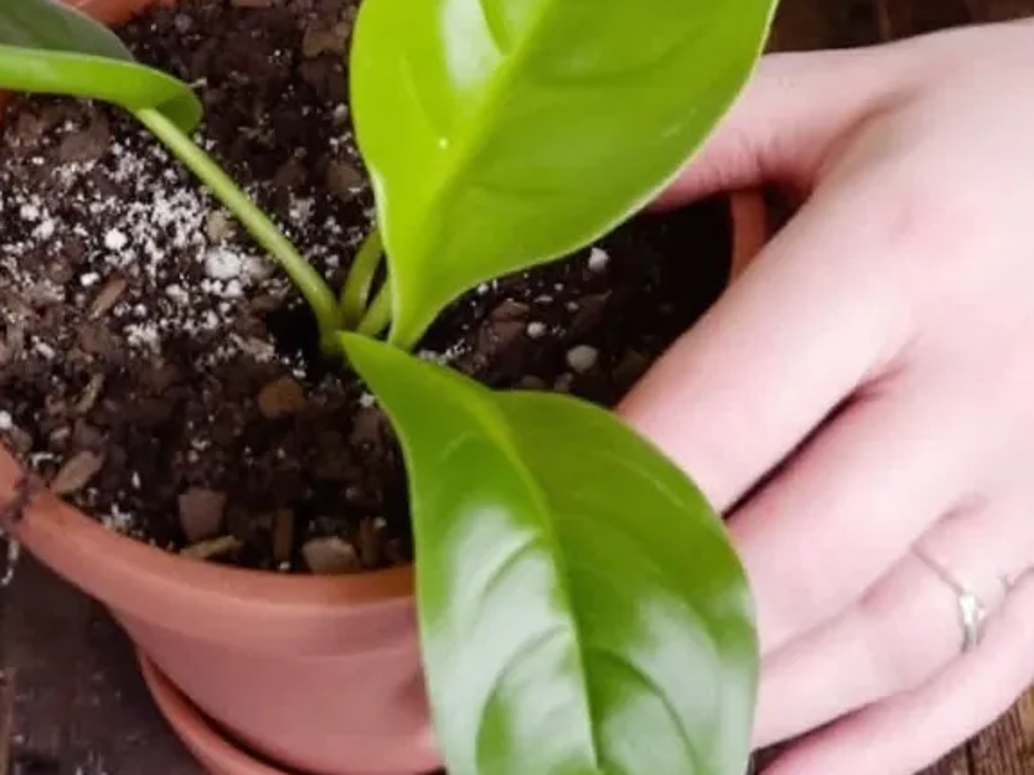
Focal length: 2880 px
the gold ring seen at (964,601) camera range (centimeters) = 44.1
